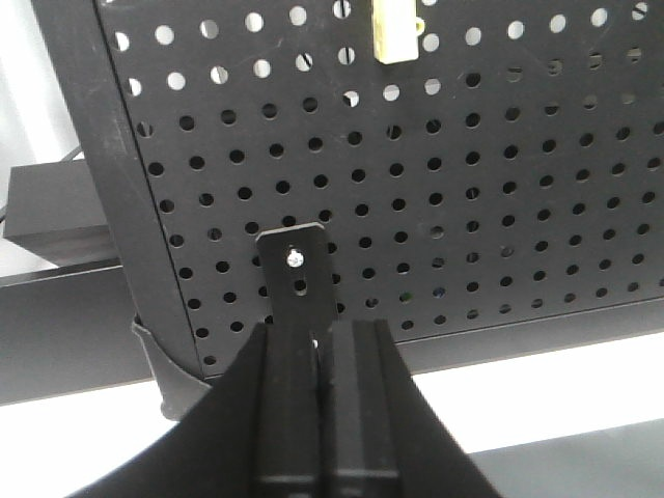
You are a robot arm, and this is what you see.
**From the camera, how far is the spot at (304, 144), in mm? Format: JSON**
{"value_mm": 200}

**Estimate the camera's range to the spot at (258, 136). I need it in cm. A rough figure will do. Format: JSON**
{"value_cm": 20}

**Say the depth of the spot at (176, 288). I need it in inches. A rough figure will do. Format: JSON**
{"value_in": 9}

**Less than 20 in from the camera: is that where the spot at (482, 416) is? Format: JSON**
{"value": true}

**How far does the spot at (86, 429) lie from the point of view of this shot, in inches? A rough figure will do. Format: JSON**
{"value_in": 10}

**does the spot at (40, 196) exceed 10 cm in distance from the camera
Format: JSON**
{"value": true}

